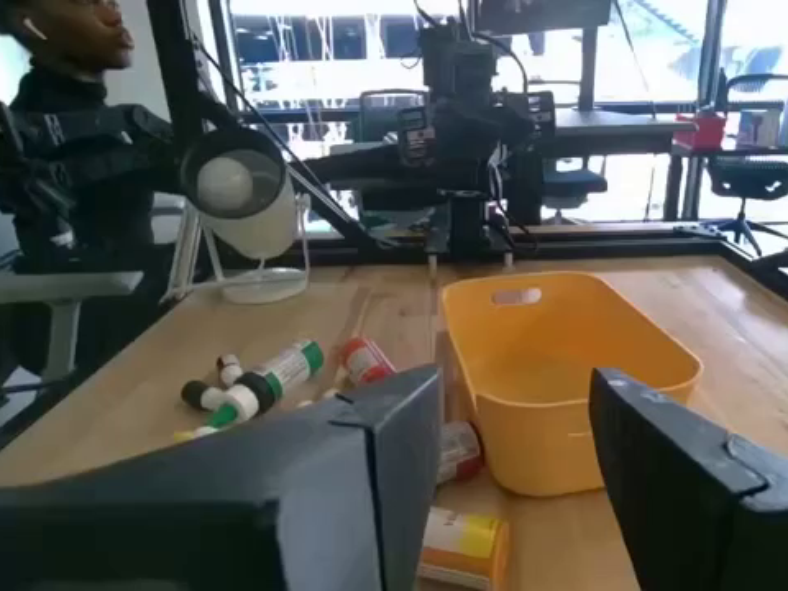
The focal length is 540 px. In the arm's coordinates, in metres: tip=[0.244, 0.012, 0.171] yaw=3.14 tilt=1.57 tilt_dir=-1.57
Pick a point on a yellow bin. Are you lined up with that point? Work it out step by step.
Yellow bin: pixel (545, 327)
Where the gripper would land if lowered vertically: below the image
Error right in the image: about 0.049 m
Error up in the image: about 0.356 m
Image right, in the arm's axes = (cos(yaw), sin(yaw)) = (cos(3.14), sin(3.14)) = (-1.000, 0.002)
Image up, in the arm's axes = (-sin(yaw), cos(yaw)) = (-0.002, -1.000)
Move = error right * image right + error up * image up = 0.049 * (-1.000, 0.002) + 0.356 * (-0.002, -1.000) = (-0.050, -0.356) m
Target = tip + move = (0.244, 0.012) + (-0.050, -0.356) = (0.194, -0.344) m
Distance to move = sqrt((-0.050)^2 + (-0.356)^2) = 0.359 m
Lined up (within 0.02 m)? 0.359 >= 0.02, so no
